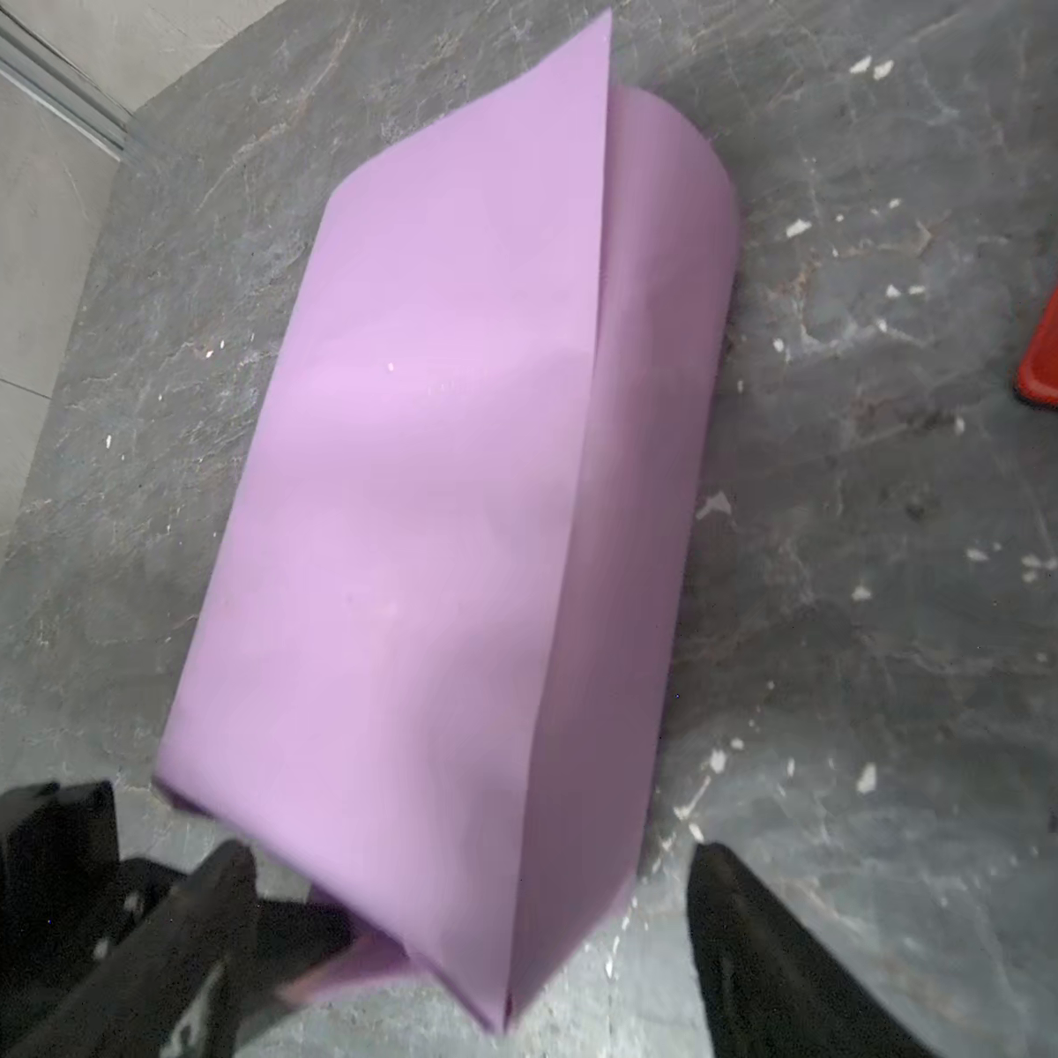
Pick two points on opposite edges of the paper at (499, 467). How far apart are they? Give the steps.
True span ≈ 23.4 cm
Opposite edges: (345, 981), (615, 87)
Apparent span = sqrt((615 - 345)^2 + (981 - 87)^2) = 934 px
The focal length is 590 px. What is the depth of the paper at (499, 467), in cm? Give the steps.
Depth = focal length * true span / apparent span = 590 * 23.4 / 934 = 14.8 cm
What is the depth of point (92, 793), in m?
0.19
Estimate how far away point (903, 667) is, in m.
0.15
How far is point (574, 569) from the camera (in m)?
0.13
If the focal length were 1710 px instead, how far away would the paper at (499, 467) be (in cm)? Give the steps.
Depth = focal length * true span / apparent span = 1710 * 23.4 / 934 = 42.8 cm
